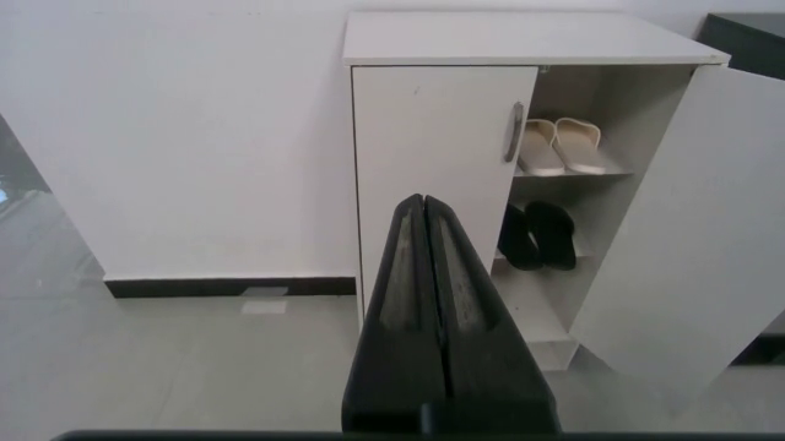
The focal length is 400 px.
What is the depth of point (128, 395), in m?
0.902
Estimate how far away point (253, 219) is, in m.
0.969
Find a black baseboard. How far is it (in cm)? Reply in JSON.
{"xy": [309, 286], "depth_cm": 111.4}
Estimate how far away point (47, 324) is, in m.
1.045
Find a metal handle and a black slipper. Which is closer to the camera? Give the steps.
Metal handle: pixel (519, 105), depth: about 51.7 cm
Black slipper: pixel (552, 227), depth: about 84.5 cm
Depths: 51.7 < 84.5
Closer: metal handle
